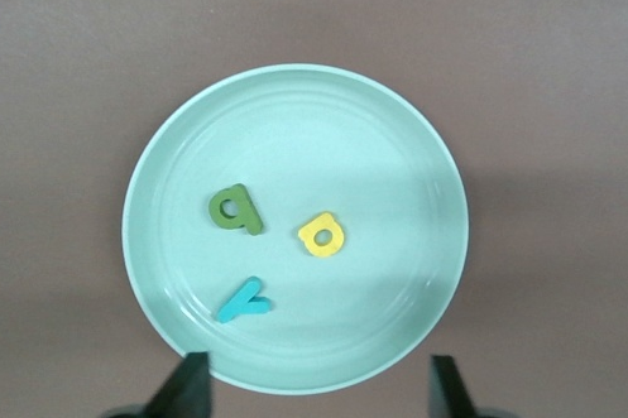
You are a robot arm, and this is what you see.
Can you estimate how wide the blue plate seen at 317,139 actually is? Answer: 198 mm
